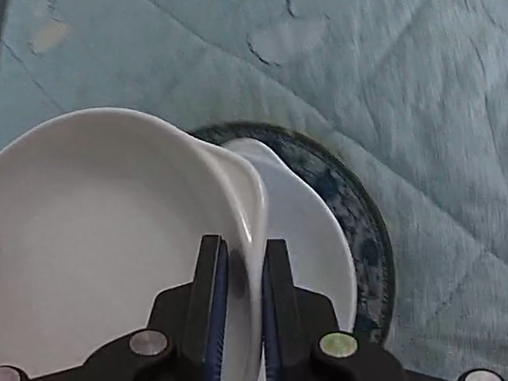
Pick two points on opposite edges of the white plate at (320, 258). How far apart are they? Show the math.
True span ≈ 10.4 cm
Edges: (247, 139), (355, 316)
Span in the image = √((355 − 247)² + (316 − 139)²) = 207 px
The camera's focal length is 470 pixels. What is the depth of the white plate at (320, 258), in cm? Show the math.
Distance = focal length × true span ÷ span in the image = 470 × 10.4 ÷ 207 = 23.6 cm
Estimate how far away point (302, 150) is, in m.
0.25
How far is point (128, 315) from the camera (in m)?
0.14
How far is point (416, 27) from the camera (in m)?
0.25
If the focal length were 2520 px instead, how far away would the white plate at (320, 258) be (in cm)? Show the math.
Distance = focal length × true span ÷ span in the image = 2520 × 10.4 ÷ 207 = 126.6 cm
